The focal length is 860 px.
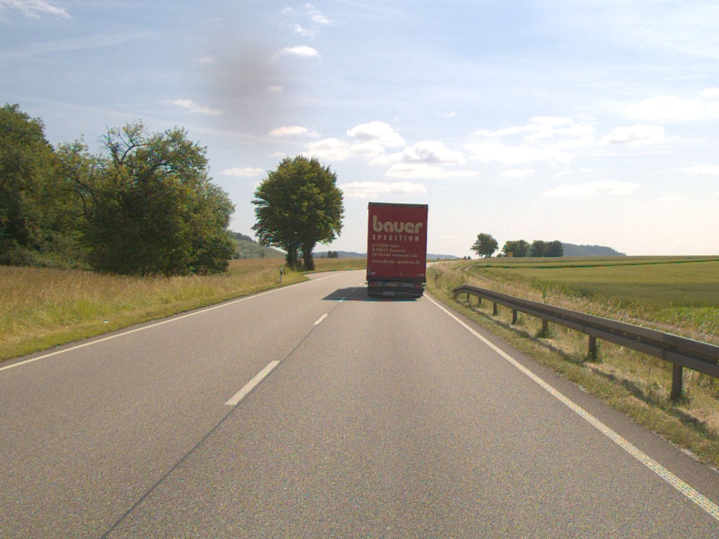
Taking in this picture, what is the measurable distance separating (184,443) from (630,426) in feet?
13.7

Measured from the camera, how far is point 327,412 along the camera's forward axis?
8.90 meters

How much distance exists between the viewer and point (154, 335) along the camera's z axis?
1792cm

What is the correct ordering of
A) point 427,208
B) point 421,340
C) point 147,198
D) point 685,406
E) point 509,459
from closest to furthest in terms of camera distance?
point 509,459 → point 685,406 → point 421,340 → point 427,208 → point 147,198

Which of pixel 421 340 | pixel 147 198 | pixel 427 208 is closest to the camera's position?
pixel 421 340

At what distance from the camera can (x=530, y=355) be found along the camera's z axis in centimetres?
1464

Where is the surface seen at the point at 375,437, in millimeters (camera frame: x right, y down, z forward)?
(149, 1415, 7582)

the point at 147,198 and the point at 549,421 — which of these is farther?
the point at 147,198

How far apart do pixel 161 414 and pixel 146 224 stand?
38049mm

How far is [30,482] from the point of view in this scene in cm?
620

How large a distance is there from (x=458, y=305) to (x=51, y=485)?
990 inches

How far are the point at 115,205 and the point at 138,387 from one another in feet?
119

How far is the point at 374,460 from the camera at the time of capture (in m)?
6.73

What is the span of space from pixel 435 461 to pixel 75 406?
14.7ft

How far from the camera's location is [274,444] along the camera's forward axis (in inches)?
287

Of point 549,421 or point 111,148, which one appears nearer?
point 549,421

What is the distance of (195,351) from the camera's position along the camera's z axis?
14.7m

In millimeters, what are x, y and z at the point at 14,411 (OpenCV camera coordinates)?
(-3504, 1384, 8922)

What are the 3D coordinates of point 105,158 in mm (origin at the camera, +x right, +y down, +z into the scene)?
(-14284, -5946, 48975)

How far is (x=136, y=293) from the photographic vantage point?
3346cm

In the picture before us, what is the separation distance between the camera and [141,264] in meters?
45.2

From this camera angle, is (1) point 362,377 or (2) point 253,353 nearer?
(1) point 362,377

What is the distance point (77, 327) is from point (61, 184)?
2917 centimetres
